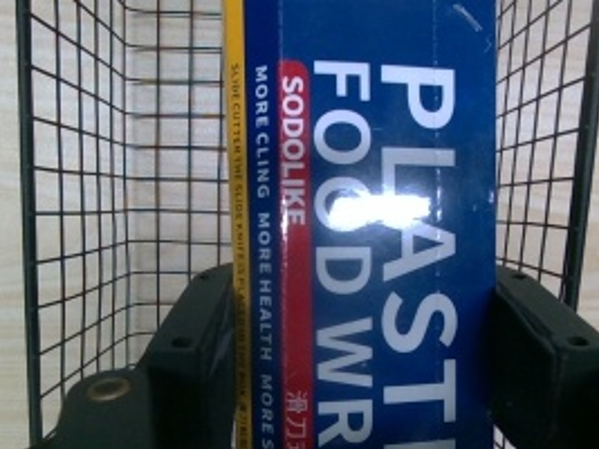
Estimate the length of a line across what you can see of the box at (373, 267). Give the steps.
Real size ~ 4.6 cm
Opposite edges: (237, 269), (495, 266)
Size in pixels = sqrt((495 - 237)**2 + (269 - 266)**2) = 258 px
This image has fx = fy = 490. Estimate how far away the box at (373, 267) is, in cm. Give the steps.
Depth = focal length * real size / size in pixels = 490 * 4.6 / 258 = 8.7 cm
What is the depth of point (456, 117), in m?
0.084
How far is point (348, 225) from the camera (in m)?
0.081
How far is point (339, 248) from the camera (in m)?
0.081
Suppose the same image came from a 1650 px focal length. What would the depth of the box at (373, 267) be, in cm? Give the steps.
Depth = focal length * real size / size in pixels = 1650 * 4.6 / 258 = 29.4 cm
